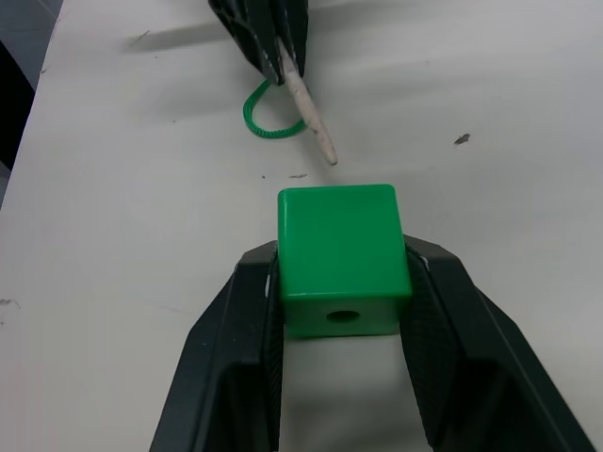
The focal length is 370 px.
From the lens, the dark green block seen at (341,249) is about 7.9 cm away.
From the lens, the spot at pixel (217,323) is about 6.4 cm away.
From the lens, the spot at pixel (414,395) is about 8.4 cm away.
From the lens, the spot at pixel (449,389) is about 6.1 cm away.
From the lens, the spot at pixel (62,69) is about 15.9 cm away.
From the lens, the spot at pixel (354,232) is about 8.1 cm away.
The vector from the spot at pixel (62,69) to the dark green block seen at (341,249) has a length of 15.6 cm.
